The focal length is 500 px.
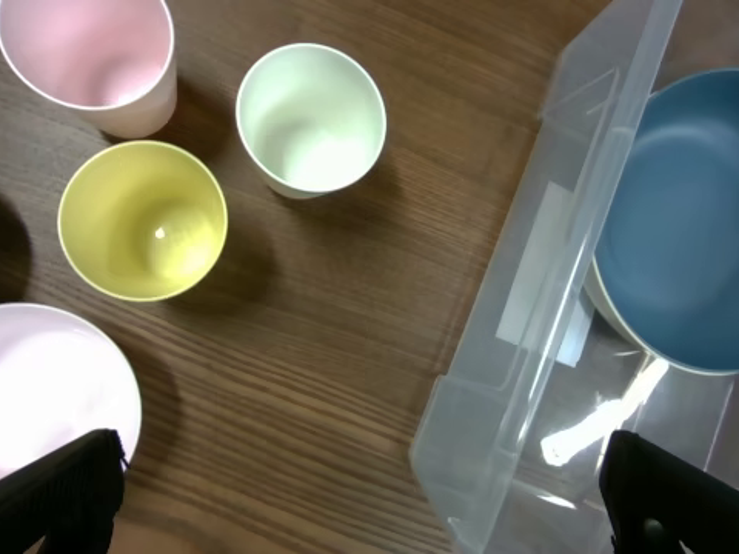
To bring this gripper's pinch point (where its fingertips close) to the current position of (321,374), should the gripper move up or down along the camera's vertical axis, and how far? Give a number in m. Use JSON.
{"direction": "down", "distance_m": 0.032}

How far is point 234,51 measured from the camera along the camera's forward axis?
0.33 m

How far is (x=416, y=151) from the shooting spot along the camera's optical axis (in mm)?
355

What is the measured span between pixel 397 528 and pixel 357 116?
0.905 ft

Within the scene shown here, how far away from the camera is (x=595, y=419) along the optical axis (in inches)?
15.03

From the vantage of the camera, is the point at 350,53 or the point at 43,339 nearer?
the point at 43,339

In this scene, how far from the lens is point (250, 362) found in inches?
12.85

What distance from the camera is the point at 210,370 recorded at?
321 millimetres

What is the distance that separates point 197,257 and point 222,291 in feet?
0.09

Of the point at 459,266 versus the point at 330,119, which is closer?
the point at 330,119

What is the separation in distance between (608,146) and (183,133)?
25.0 cm

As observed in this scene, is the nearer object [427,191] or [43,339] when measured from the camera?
[43,339]

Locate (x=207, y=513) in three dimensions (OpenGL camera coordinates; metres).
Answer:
(-0.105, -0.152, -0.318)

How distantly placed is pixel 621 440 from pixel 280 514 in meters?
0.29

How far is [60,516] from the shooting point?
7.7 centimetres

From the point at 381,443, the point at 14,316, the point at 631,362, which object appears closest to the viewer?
the point at 14,316

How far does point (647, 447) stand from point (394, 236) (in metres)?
0.28

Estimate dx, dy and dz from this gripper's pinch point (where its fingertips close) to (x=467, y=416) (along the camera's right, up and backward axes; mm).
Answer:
(58, -46, -193)

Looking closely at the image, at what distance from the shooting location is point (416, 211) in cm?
35.4

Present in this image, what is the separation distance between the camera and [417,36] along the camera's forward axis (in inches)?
14.09

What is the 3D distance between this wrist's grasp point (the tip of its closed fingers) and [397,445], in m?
0.27

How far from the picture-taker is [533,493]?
1.212 feet

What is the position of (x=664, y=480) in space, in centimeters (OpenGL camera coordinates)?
(4.5, -3.1, -7.6)

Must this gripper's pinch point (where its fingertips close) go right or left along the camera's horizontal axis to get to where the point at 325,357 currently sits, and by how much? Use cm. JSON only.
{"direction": "left", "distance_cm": 2.8}

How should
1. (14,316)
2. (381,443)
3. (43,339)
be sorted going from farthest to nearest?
(381,443) → (43,339) → (14,316)

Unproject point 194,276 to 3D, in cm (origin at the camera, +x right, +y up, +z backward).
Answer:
(-10.5, 0.0, -30.0)

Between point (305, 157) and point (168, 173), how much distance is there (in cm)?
9.8
